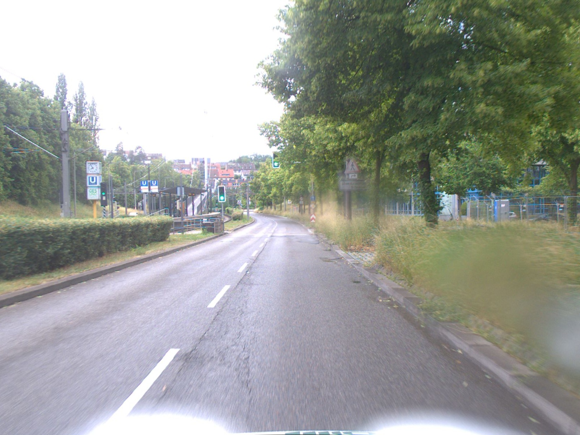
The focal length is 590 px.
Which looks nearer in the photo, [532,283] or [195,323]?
[532,283]

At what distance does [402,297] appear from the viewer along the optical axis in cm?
1038

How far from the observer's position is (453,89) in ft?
39.3

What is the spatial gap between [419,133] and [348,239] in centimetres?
1303

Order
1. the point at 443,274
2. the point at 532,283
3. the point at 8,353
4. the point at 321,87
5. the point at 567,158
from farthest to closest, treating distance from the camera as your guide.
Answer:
the point at 567,158
the point at 321,87
the point at 443,274
the point at 8,353
the point at 532,283

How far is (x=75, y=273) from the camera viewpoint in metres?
13.9

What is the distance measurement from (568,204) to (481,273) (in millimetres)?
27233

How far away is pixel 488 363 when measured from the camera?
5.92 metres

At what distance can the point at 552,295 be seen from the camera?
16.1 feet

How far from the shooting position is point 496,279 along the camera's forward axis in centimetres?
687

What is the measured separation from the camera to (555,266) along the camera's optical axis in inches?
215

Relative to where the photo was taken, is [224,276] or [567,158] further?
[567,158]

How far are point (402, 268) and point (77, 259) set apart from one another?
998cm

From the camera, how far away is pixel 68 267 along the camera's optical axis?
16399 millimetres

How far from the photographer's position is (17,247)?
13.0m

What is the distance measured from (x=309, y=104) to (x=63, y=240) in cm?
728

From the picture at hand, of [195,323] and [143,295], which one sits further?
[143,295]

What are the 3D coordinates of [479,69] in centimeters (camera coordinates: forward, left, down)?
(1179, -385, -287)

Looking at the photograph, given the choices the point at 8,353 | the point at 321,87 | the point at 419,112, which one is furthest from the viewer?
the point at 321,87

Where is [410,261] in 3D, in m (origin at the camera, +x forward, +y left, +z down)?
(11.89, -2.45, 0.85)

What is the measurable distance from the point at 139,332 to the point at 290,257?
1340cm

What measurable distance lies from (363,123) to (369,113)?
2126 millimetres

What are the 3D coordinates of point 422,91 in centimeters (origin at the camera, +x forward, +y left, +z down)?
(1277, -289, -263)
